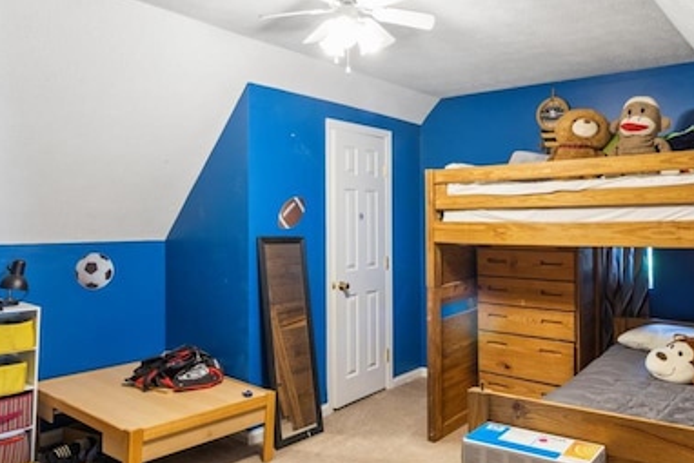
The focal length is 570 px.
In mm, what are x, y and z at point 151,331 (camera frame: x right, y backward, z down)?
(-1338, -4221, 685)

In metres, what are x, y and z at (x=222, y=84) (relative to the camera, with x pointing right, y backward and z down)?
(-0.73, -3.45, -0.89)

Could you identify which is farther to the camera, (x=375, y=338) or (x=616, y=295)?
(x=375, y=338)

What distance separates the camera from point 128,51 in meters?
2.98

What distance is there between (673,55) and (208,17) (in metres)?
2.77

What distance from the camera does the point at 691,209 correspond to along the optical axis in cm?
234

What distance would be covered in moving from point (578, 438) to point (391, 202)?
281 centimetres

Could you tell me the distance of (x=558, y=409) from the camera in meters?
2.04

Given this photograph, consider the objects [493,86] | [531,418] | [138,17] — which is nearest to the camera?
[531,418]

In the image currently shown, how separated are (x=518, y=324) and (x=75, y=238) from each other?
287 cm

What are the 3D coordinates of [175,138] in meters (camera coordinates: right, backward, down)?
(-1.04, -3.61, -0.58)

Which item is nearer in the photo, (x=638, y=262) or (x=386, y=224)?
(x=638, y=262)

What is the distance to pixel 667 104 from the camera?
11.5ft

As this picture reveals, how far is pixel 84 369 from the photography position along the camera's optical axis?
12.9ft

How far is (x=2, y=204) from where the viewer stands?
338cm

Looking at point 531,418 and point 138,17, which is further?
point 138,17

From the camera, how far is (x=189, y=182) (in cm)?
398

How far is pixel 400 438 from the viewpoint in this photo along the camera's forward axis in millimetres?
3552

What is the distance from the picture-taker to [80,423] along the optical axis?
140 inches

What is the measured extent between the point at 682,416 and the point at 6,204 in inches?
139

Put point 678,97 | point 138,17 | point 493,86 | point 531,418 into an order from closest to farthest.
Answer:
point 531,418 → point 138,17 → point 678,97 → point 493,86

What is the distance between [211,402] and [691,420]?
233cm

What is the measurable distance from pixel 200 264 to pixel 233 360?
0.69 metres
